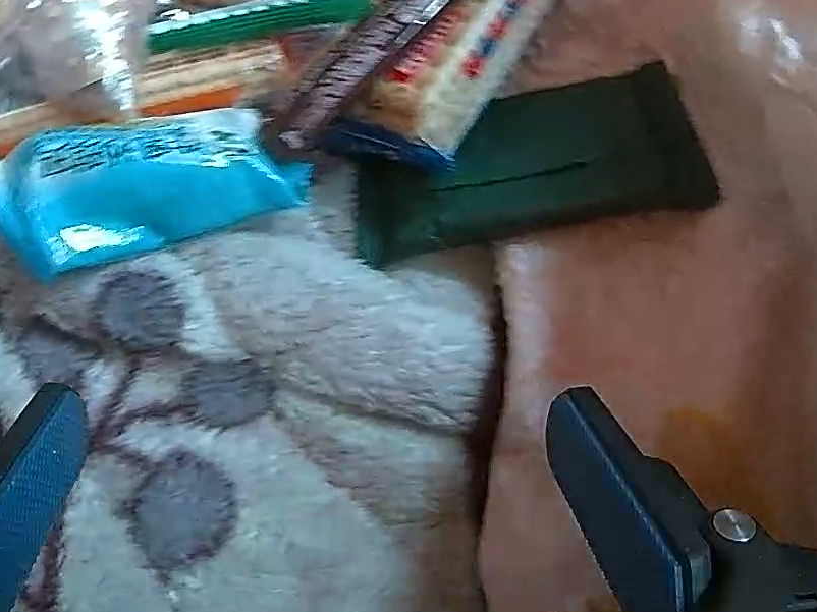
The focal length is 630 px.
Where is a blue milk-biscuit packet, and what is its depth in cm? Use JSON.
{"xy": [96, 196], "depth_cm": 13.7}
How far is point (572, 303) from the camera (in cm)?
13.8
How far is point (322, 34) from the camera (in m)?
0.175
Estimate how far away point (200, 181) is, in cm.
14.5
